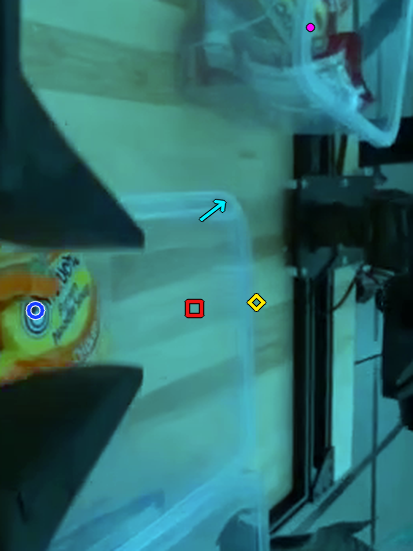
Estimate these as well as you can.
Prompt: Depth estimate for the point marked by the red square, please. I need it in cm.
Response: 36 cm

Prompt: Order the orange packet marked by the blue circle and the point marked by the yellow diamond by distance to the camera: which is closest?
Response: The orange packet marked by the blue circle

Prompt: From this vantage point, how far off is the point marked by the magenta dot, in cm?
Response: 36 cm

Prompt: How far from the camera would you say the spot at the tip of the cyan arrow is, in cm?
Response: 31 cm

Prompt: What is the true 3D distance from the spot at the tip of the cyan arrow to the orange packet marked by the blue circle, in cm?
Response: 13 cm

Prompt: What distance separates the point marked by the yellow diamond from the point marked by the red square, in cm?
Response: 25 cm

